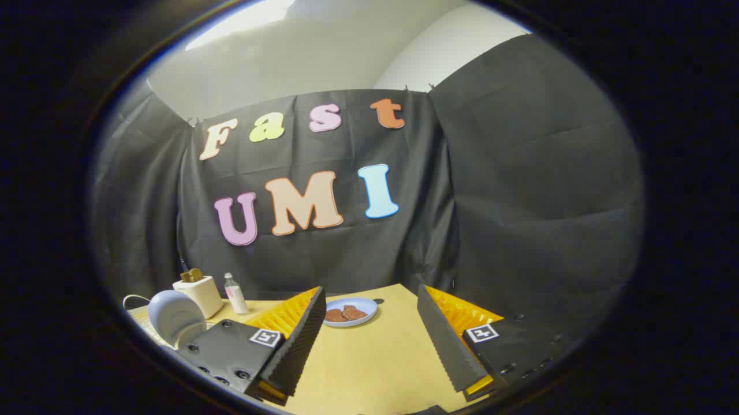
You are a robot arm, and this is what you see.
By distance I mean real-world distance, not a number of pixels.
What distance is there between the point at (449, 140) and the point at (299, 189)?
92.9 cm
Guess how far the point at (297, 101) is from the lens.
99.9 cm
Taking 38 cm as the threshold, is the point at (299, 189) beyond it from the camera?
Yes
